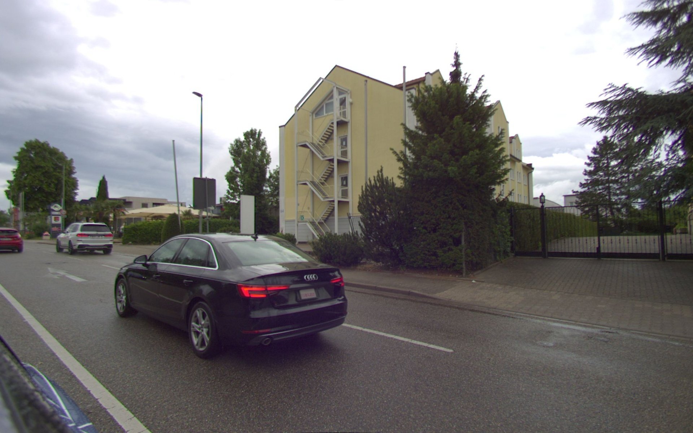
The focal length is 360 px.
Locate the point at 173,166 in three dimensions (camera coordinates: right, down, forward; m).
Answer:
(-11.01, -3.12, 23.62)

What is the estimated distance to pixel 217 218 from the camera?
4066 cm

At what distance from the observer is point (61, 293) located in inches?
327

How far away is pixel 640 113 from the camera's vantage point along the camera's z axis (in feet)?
35.4

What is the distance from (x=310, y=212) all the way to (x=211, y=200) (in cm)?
1315

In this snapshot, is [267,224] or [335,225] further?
[267,224]

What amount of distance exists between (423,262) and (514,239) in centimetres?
504

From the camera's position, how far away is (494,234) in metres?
12.0

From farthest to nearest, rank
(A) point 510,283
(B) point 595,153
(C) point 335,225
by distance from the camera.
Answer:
(B) point 595,153 → (C) point 335,225 → (A) point 510,283

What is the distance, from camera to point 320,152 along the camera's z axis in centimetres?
2956

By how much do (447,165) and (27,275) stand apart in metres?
13.6

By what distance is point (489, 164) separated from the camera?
10.0m

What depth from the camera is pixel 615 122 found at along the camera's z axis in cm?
1054

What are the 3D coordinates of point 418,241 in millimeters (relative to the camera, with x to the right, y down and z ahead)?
(2347, 770, 10897)

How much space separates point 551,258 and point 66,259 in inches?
864

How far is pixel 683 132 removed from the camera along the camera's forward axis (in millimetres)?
10532

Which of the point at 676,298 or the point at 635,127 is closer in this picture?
the point at 676,298

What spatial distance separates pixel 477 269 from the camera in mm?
10700

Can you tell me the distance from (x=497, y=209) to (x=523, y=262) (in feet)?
8.25

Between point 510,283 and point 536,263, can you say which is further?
point 536,263

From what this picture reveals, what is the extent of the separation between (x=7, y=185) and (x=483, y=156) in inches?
3542

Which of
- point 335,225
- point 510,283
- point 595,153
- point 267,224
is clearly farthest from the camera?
point 595,153

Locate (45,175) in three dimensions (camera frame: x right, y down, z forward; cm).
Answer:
(-5597, -728, 6822)
